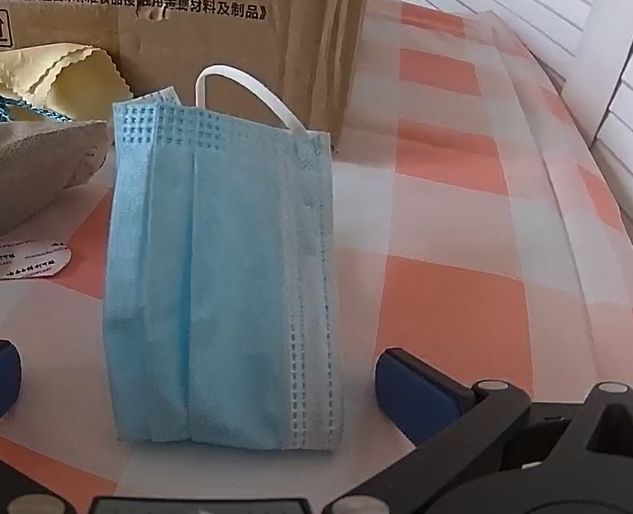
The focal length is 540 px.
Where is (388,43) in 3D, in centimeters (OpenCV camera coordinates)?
(5.6, -15.1, 37.4)

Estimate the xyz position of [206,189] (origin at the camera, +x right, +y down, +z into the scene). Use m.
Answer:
(-0.026, -0.016, 0.131)

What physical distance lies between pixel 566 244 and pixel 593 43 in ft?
0.722

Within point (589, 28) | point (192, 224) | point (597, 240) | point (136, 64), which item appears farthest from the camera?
point (589, 28)

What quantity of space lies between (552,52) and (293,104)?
34.9 centimetres

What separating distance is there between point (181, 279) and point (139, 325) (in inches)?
0.60

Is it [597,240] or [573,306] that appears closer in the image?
[573,306]

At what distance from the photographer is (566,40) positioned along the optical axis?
1.419 feet

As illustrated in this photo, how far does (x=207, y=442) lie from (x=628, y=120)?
35.6cm

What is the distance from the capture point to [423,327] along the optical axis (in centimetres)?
18.2

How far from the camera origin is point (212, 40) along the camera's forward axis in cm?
20.6

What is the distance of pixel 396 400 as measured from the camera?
5.36 inches

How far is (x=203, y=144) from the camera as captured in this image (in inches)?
5.25

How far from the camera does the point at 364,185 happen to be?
0.238 m

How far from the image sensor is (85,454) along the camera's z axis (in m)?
0.127

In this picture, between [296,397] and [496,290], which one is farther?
[496,290]

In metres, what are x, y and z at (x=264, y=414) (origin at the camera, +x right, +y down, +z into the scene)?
(-0.012, 0.039, 0.132)

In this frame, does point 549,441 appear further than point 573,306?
No

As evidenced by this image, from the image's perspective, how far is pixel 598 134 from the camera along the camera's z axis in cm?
37.0

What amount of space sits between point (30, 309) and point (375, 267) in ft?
0.393

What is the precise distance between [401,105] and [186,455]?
0.233 meters

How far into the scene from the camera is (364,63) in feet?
1.109

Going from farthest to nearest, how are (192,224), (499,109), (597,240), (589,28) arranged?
(589,28)
(499,109)
(597,240)
(192,224)
